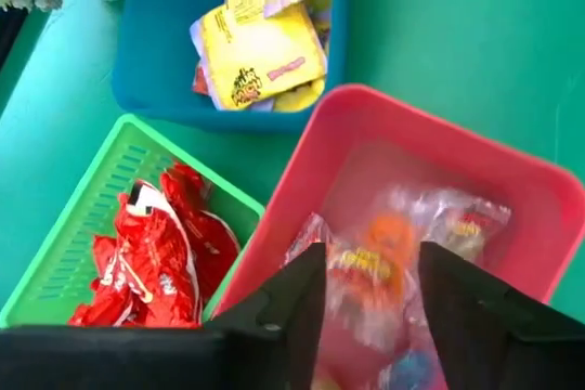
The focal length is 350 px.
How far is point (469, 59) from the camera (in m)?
0.221
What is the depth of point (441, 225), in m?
0.201
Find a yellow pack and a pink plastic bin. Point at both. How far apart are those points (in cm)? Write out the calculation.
Yellow pack: pixel (261, 54), depth ≈ 21.8 cm
Pink plastic bin: pixel (374, 144), depth ≈ 22.0 cm
Gap across the image ≈ 9.0 cm
Depth gap = 22.0 − 21.8 = 0.2 cm
Straight-line distance = √(gap across the image² + depth gap²) = √(9.0² + 0.2²) = 9.0 cm
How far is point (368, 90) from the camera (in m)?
0.161
